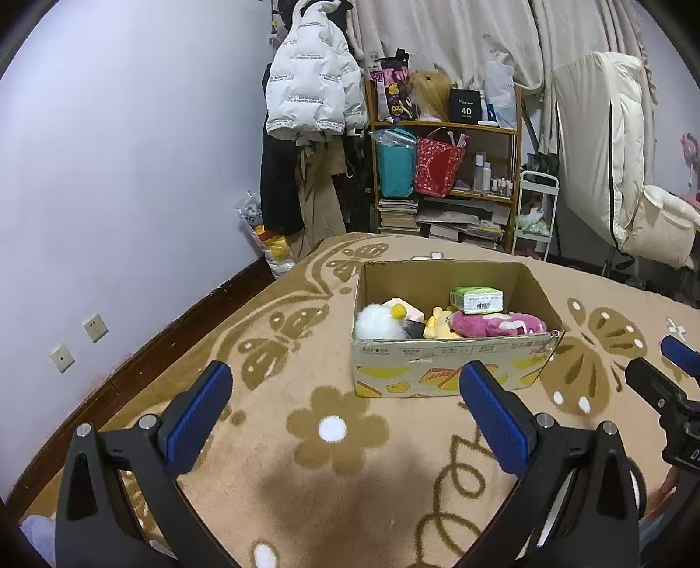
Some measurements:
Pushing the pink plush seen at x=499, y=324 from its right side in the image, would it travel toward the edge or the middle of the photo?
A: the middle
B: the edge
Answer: A
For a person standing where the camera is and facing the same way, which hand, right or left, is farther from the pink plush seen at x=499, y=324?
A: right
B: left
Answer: B
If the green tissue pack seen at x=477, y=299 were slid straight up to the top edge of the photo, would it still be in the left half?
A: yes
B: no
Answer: B
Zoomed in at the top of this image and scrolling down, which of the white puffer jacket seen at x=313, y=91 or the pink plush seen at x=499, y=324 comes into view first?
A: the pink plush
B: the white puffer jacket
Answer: B
